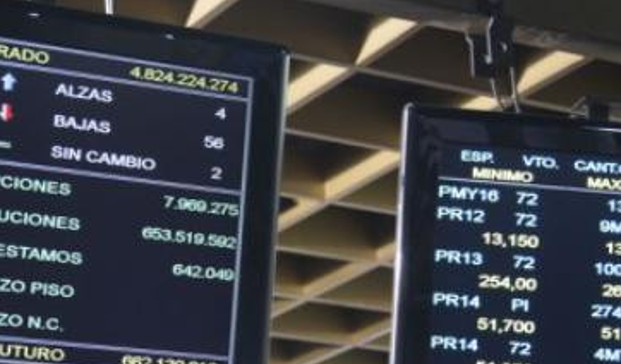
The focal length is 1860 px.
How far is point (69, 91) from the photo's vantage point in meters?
2.61

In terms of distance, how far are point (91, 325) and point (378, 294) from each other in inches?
136

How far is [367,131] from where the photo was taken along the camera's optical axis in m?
4.73

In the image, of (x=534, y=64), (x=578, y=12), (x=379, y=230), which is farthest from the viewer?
(x=379, y=230)

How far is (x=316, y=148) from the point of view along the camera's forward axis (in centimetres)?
513

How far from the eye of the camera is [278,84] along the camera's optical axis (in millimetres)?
2737

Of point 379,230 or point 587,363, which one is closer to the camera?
point 587,363

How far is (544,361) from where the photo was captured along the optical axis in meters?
2.78

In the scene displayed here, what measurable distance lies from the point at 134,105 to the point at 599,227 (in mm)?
744

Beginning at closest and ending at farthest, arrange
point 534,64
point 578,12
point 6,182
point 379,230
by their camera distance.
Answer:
1. point 6,182
2. point 578,12
3. point 534,64
4. point 379,230

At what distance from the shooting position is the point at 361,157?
501 centimetres

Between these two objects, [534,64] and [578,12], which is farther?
[534,64]

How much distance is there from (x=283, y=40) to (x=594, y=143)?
1.47m

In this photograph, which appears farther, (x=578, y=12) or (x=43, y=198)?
(x=578, y=12)

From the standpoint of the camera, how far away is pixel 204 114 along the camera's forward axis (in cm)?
268

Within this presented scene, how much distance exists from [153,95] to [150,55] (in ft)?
0.19

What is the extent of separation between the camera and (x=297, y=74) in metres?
4.50

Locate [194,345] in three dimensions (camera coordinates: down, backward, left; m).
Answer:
(0.23, -2.62, 0.16)

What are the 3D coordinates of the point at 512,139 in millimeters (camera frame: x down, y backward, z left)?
(-64, -2847, -307)

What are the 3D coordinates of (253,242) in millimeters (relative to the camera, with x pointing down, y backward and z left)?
(88, -2683, 83)

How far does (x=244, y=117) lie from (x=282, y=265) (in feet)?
10.4

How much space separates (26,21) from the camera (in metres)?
2.60

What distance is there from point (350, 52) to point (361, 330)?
7.21ft
